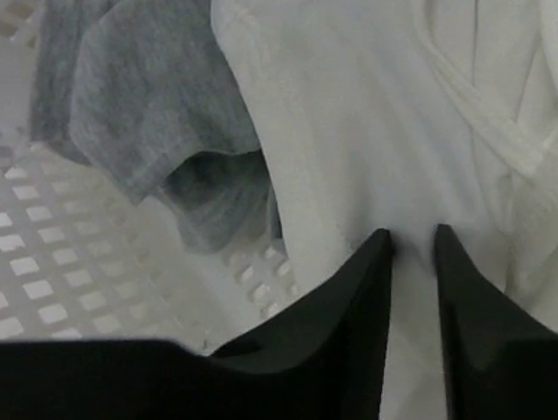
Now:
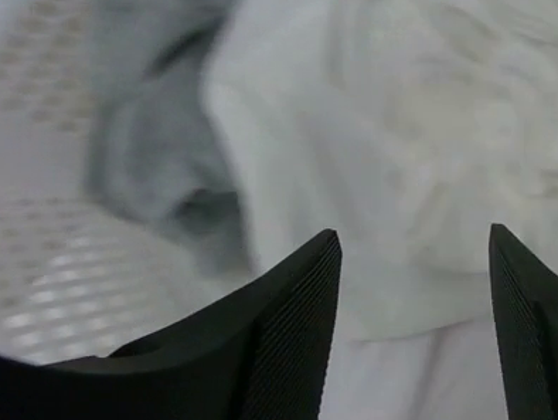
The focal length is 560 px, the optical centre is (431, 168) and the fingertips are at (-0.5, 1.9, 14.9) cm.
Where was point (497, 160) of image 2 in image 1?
out of view
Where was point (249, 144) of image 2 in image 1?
[279, 101]
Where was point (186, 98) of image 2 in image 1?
[182, 19]
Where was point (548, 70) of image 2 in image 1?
out of view
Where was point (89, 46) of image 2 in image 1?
out of view
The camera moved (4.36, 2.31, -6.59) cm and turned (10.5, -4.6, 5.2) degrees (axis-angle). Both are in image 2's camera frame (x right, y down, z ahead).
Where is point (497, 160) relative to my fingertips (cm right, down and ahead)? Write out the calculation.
Match in image 1: out of view, so can't triangulate
Depth by eye ≈ 18.0 cm
Right of the camera = (x - centre x) × depth / focal length = (497 - 431) × 18.0 / 560 = 2.1 cm
Down from the camera = (y - centre y) × depth / focal length = (160 - 168) × 18.0 / 560 = -0.3 cm
From the fingertips = (right, down, depth) - fingertips = (2.1, -0.3, 18.0) - (-0.5, 1.9, 14.9) = (2.6, -2.2, 3.1) cm
Between the fingers? no
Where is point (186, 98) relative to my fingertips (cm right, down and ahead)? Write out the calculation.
Match in image 1: (182, 19)
Lens distortion: small
Without the rotation = (182, 19) rotated by (-10.5, 4.6, -5.2) degrees = (233, 147)
Shift in y = 147 - 98 = 49 px
Pixels from centre = 147 - 168 = -21 px
Depth = (focal length × move down - pixels from centre × move ahead) / shift = (560 × 2.31 - (-21) × (-6.59)) / 49 = (1293.6 - 138.39) / 49 = 1155.21 / 49 = 23.6 cm
Right of the camera = (x - centre x) × depth / focal length = (186 - 431) × 23.6 / 560 = -10.3 cm
Down from the camera = (y - centre y) × depth / focal length = (98 - 168) × 23.6 / 560 = -3.0 cm
From the fingertips = (right, down, depth) - fingertips = (-10.3, -3.0, 23.6) - (-0.5, 1.9, 14.9) = (-9.8, -4.9, 8.7) cm
Between the fingers? no
